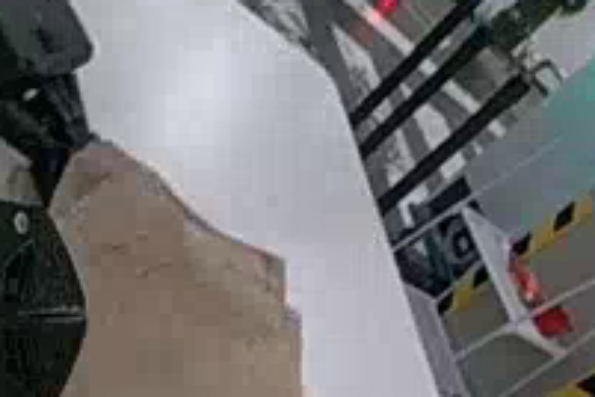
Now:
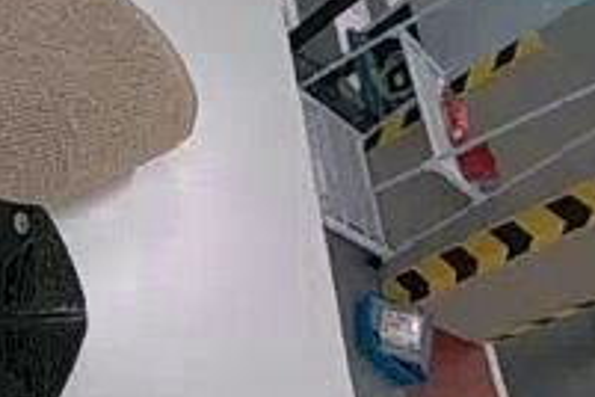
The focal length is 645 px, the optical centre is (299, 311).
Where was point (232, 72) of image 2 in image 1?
[379, 358]
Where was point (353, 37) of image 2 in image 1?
[415, 210]
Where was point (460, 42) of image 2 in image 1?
[517, 208]
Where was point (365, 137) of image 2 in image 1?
[438, 301]
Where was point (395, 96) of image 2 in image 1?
[462, 260]
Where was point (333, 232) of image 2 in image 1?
out of view
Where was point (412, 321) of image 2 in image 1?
out of view
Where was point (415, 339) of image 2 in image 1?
out of view
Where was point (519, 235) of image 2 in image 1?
out of view
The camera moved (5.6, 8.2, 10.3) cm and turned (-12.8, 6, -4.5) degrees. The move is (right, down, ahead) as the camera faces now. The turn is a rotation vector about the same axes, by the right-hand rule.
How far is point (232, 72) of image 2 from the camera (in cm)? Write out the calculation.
Match in image 1: (379, 358)
Lens distortion: small
With the camera's turn undone = (379, 358) rotated by (12.8, -6, 4.5) degrees = (313, 217)
Disparity in y = 217 − 72 = 145 px
Pixels from centre = 217 − 311 = -94 px
Depth = (focal length × move down − pixels from centre × move ahead) ÷ disparity = (645 × 8.2 − (-94) × 10.3) ÷ 145 = (5289 − (-968.2)) ÷ 145 = 6257.2 ÷ 145 = 43.2 cm
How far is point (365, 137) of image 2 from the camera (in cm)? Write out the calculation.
Match in image 1: (438, 301)
Lens distortion: small
With the camera's turn undone = (438, 301) rotated by (12.8, -6, 4.5) degrees = (377, 164)
Disparity in y = 164 − 137 = 27 px
Pixels from centre = 164 − 311 = -147 px
Depth = (focal length × move down − pixels from centre × move ahead) ÷ disparity = (645 × 8.2 − (-147) × 10.3) ÷ 27 = (5289 − (-1514.1)) ÷ 27 = 6803.1 ÷ 27 = 252.0 cm
